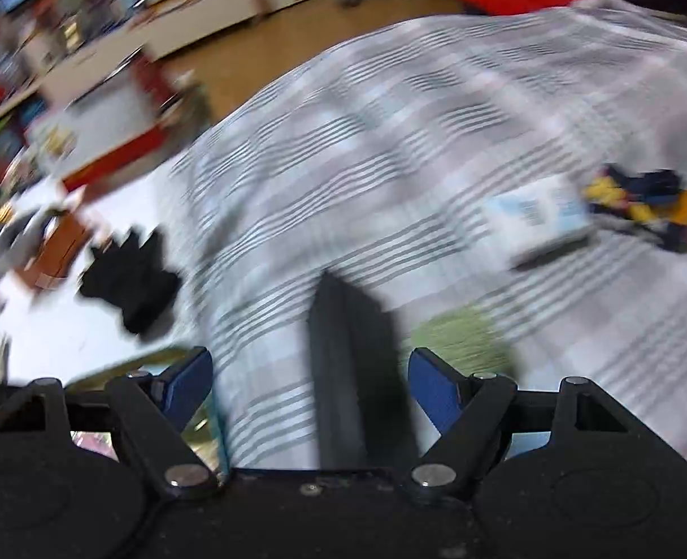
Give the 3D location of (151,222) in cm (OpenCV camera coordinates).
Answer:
(-30.0, -8.7, 60.8)

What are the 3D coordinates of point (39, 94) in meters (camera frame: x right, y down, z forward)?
(-1.828, -1.092, 1.877)

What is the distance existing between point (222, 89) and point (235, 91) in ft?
0.384

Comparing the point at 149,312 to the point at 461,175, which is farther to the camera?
the point at 149,312

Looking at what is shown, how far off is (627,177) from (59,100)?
272.9 cm

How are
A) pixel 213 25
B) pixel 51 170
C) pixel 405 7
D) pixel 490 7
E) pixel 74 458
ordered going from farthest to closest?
pixel 213 25, pixel 405 7, pixel 490 7, pixel 51 170, pixel 74 458

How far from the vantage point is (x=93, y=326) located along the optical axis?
0.501m

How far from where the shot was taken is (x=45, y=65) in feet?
6.163

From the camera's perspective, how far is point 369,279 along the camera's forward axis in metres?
0.329

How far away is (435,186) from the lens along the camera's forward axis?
1.171 feet

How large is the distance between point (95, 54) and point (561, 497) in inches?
104.49

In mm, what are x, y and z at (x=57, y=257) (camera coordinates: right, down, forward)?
(-470, -30, 582)

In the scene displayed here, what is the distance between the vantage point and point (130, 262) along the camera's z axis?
52.5 cm

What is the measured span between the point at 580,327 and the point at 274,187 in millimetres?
313

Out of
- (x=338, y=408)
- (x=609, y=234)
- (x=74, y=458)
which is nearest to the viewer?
(x=74, y=458)

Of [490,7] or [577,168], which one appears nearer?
[577,168]

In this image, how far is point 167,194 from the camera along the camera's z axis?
633 mm

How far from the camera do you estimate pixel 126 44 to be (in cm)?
189.2

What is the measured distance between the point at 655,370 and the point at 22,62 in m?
3.085

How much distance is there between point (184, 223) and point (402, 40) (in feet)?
1.311

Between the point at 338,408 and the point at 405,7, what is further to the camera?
the point at 405,7

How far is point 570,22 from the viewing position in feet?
1.539

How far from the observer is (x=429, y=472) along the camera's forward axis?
6.0 centimetres
